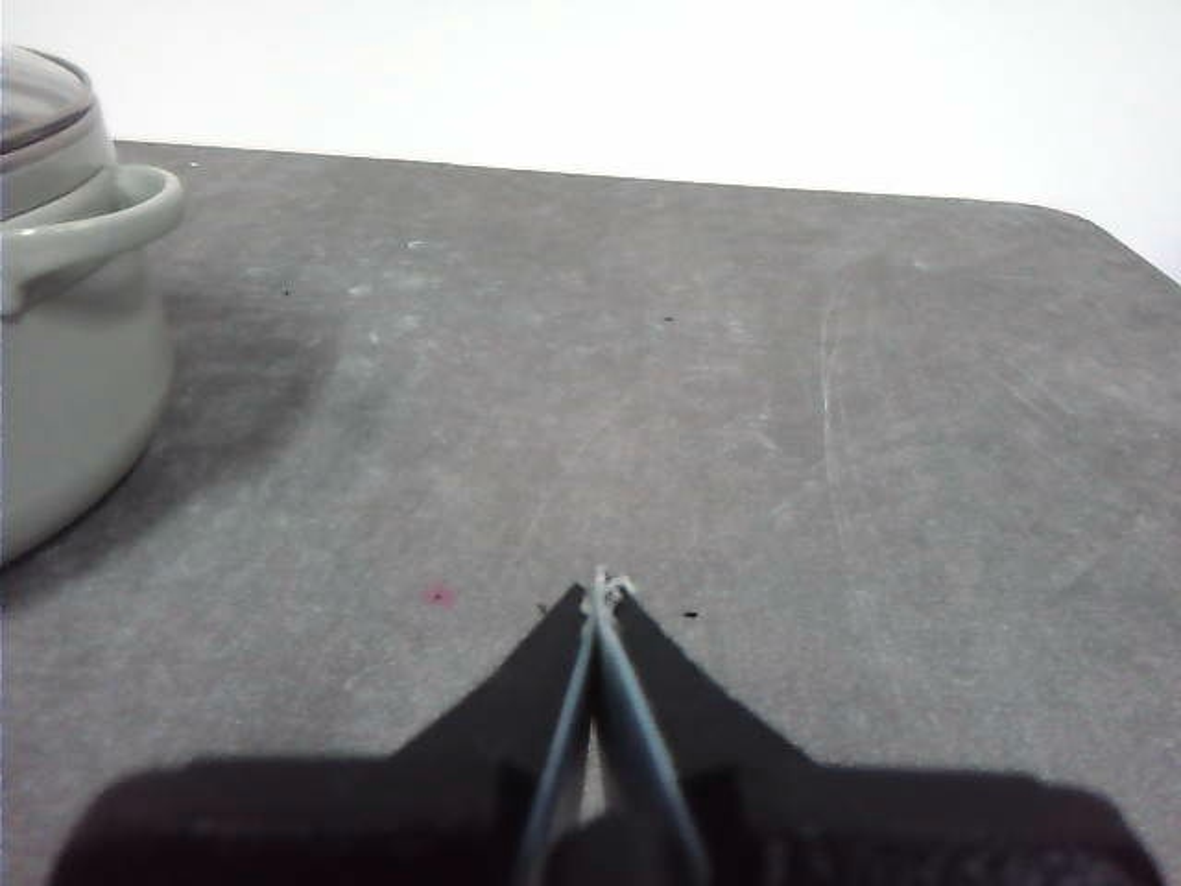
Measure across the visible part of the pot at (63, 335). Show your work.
Physical size ≈ 14.7 cm
Edges: (92, 89), (92, 506)
Size in pixels = 506 − 89 = 417 px
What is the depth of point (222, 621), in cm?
27.8
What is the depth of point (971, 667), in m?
0.283
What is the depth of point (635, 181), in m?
0.722
